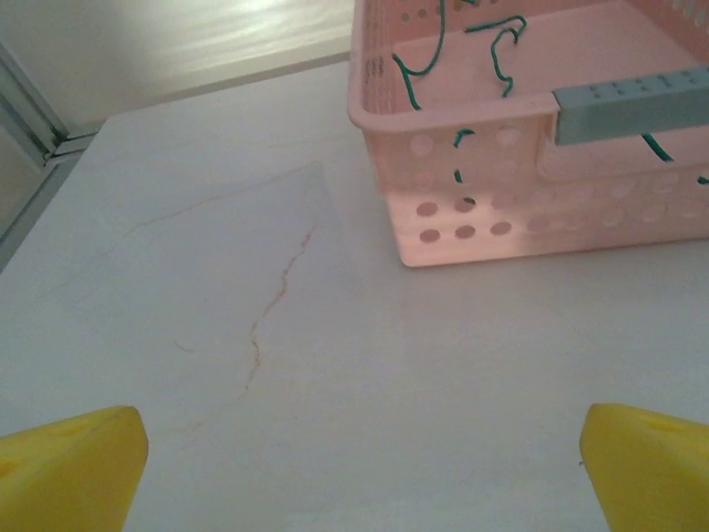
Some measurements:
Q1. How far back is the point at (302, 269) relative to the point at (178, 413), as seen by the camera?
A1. 4.2 cm.

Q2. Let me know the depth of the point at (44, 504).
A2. 6.7 cm.

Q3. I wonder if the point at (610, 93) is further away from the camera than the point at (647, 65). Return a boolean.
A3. False

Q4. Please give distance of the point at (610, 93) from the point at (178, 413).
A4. 19.3 cm.

